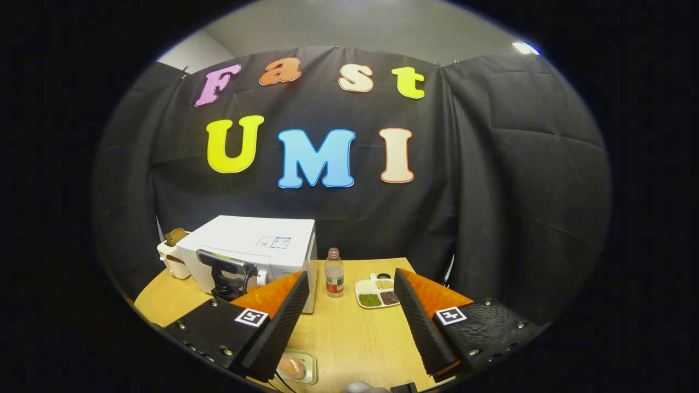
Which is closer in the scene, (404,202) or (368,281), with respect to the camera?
(368,281)

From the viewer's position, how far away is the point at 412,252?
2.747 feet

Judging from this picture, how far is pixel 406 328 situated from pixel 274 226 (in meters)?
0.542

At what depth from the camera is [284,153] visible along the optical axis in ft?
2.302

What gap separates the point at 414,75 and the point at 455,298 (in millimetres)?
1126

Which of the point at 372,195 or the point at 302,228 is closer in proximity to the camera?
the point at 302,228

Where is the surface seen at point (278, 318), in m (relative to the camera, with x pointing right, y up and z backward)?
(-0.040, -0.075, -0.070)

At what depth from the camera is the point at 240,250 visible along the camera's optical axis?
1.172ft

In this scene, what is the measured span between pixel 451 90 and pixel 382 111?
50.9cm

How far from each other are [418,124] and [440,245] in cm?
70.7

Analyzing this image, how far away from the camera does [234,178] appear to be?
2.239 ft

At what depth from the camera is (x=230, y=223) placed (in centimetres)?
50.8

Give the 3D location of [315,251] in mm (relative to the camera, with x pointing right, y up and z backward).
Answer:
(-121, -199, -575)

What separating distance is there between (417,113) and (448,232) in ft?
2.304

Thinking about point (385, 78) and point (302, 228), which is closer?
point (302, 228)

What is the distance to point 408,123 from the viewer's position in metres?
0.746

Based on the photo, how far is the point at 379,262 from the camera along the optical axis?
27.83 inches

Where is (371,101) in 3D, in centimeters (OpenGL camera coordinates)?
(9.6, 53.6, -71.0)

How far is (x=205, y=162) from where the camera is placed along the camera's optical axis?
0.632 m

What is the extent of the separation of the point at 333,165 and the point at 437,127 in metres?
0.578

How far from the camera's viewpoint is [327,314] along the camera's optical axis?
416 mm
